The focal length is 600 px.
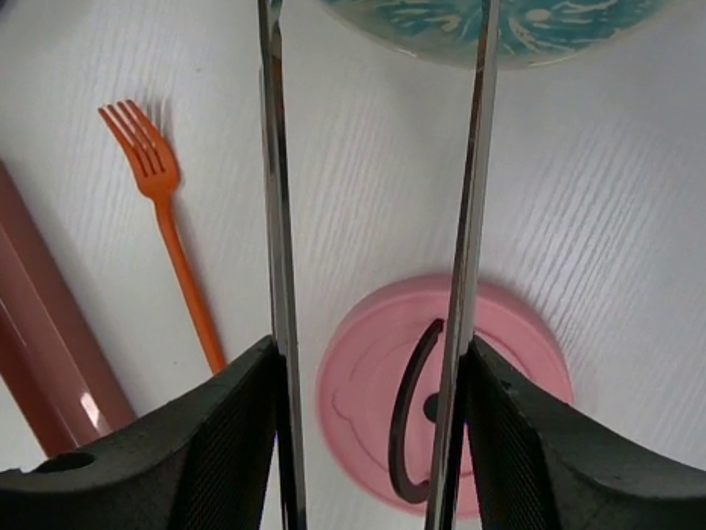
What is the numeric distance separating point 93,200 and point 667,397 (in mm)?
297

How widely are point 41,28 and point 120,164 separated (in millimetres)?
71

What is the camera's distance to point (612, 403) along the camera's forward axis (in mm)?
279

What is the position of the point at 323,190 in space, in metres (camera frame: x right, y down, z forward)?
(-0.013, -0.035, 0.278)

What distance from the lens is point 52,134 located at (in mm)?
298

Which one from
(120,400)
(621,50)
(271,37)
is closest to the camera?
(621,50)

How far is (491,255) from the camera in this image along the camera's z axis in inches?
10.66

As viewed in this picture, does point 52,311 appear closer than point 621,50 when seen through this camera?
No

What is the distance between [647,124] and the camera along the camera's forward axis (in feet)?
0.793

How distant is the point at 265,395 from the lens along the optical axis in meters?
0.121

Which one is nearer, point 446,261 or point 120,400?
point 446,261

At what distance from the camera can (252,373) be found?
0.114 metres

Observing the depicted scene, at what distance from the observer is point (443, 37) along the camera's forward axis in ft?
0.748

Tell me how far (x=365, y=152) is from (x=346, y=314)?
0.262 ft

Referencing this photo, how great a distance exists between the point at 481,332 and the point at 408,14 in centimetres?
14.0

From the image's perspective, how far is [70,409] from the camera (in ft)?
1.107

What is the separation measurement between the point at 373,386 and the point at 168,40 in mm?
188

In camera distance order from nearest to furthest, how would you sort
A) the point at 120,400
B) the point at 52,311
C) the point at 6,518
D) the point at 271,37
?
the point at 6,518 < the point at 271,37 < the point at 52,311 < the point at 120,400

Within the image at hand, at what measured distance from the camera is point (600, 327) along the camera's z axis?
27.0cm

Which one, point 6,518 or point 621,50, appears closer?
point 6,518

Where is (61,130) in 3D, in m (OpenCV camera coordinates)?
(-0.143, -0.066, 0.296)

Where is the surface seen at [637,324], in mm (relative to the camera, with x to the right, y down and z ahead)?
(131, 28, 266)

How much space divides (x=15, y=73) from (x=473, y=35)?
21.9 centimetres
